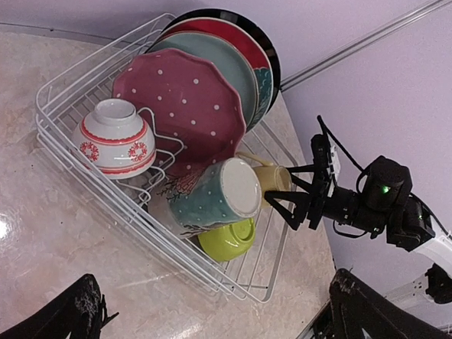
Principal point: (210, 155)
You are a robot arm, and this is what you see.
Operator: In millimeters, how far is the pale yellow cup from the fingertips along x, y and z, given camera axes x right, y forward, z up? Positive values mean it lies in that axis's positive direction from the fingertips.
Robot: (103, 341, 15)
